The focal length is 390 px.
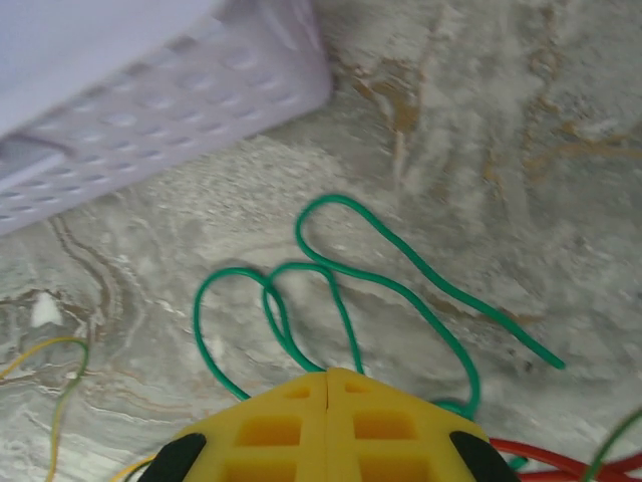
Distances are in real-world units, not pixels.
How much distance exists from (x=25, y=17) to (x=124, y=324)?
0.180 meters

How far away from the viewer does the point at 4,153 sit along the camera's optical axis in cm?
11.6

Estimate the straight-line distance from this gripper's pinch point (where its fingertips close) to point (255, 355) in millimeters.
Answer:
72

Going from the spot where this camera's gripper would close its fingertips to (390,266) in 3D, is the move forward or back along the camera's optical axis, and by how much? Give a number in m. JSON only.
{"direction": "forward", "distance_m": 0.050}

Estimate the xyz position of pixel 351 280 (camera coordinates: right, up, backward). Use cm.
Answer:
(1.1, -1.5, -14.7)

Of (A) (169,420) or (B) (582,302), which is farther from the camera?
(A) (169,420)

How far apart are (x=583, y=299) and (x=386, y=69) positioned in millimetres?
105

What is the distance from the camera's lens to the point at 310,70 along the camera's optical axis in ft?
0.417

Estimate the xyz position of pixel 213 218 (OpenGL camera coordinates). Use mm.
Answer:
(-47, 10, -169)

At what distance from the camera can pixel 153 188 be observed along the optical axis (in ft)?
0.595

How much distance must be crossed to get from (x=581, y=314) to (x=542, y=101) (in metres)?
0.071

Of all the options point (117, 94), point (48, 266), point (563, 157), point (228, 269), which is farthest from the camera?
point (48, 266)

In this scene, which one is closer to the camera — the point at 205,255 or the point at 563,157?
the point at 563,157

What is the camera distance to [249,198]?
0.164 m

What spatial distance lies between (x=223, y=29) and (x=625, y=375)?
147mm

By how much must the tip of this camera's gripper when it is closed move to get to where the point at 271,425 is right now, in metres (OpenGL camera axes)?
(-0.011, 0.001, 0.021)

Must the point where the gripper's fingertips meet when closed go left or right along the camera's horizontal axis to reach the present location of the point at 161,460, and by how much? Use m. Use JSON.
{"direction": "left", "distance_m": 0.025}

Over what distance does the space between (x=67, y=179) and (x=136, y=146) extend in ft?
0.122

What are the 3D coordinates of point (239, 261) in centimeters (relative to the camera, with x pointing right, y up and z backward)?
(-3.5, -0.8, -16.4)

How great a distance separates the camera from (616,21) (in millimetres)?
124

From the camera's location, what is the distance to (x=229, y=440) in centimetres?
6.3

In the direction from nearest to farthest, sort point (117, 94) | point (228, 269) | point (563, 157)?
point (117, 94), point (563, 157), point (228, 269)

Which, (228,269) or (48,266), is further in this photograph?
(48,266)

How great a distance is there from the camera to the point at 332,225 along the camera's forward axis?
0.496 feet

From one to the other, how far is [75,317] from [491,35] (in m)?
0.220

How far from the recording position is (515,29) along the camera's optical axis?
13.4 centimetres

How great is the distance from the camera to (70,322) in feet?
0.635
